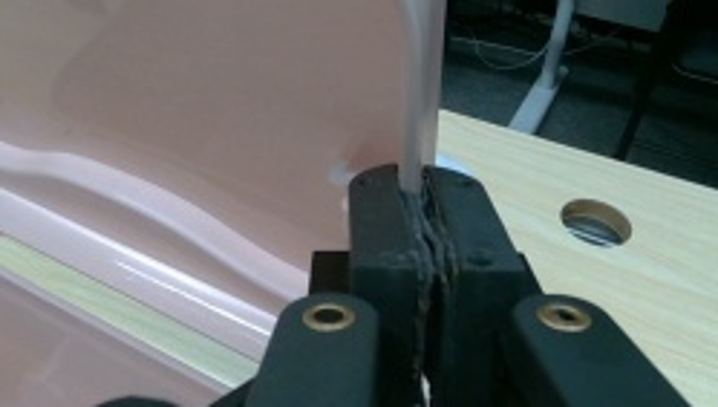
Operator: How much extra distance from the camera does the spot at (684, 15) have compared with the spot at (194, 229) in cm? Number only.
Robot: 90.9
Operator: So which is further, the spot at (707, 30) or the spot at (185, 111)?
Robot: spot at (707, 30)
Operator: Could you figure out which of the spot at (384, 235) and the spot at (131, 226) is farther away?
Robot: spot at (131, 226)
